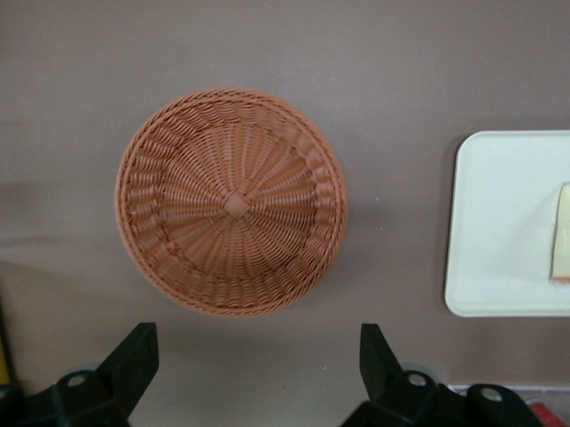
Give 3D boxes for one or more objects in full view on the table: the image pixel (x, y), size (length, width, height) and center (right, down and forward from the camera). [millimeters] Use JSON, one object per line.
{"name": "brown wicker basket", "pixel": [231, 202], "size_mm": [284, 280, 60], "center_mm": [-69, -11, 460]}

